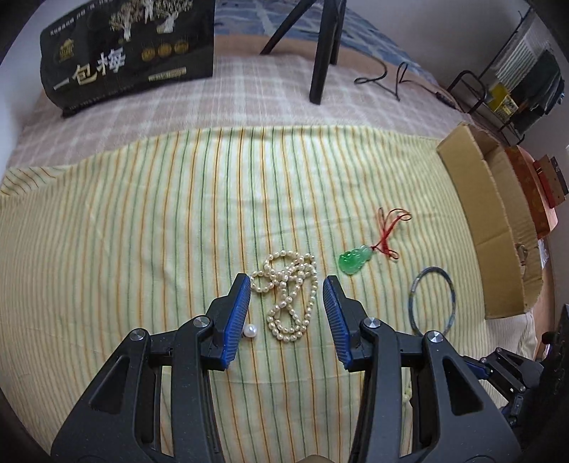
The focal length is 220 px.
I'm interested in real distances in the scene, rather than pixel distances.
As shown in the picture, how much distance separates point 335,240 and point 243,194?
76 millimetres

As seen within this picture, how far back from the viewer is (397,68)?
1.165 ft

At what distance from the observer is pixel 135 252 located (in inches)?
4.93

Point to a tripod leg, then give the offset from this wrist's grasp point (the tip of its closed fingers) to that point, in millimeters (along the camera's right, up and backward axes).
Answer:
[324,53], offset (45, 232, -64)

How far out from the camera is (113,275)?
115 mm

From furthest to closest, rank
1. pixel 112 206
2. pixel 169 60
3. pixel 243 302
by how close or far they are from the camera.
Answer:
pixel 169 60
pixel 112 206
pixel 243 302

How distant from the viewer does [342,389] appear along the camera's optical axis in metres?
0.119

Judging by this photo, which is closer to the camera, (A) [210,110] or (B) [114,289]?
(B) [114,289]

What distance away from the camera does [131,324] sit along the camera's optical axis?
0.107 m

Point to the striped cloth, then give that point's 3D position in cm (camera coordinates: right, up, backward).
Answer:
[142, 221], at (-10.3, 0.3, -13.4)

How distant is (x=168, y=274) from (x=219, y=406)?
9.6 cm

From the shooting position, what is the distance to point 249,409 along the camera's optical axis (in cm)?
10.4

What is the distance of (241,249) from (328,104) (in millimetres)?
196

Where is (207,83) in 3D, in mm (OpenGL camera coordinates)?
(-90, 163, -204)

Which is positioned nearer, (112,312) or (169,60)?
(112,312)

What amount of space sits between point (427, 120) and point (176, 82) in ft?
1.237

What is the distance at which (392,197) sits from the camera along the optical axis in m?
0.190

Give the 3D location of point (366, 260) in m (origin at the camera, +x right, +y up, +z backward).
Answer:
(0.062, -0.027, -0.159)

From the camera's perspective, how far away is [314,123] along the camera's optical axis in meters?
0.204
